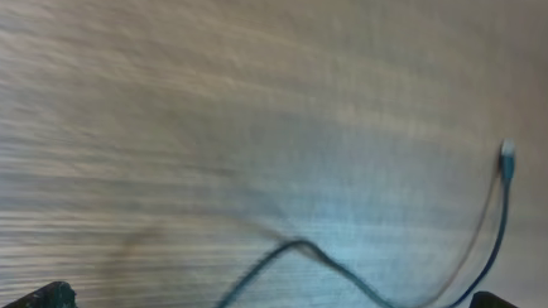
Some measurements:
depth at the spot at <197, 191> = 7.3 inches
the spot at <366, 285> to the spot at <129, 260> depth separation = 2.4 inches
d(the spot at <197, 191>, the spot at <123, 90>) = 2.1 inches
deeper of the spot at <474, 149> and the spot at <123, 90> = the spot at <474, 149>
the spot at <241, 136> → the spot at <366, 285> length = 4.5 inches
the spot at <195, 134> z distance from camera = 7.3 inches
